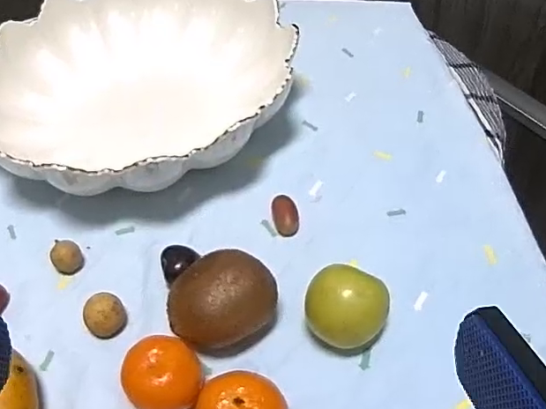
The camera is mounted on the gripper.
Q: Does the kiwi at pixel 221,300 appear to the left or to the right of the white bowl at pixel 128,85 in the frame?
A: right
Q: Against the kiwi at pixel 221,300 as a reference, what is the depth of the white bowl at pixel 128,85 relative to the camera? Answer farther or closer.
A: farther
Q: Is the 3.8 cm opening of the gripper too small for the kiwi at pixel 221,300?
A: yep
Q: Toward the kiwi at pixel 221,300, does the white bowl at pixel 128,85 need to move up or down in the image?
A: down
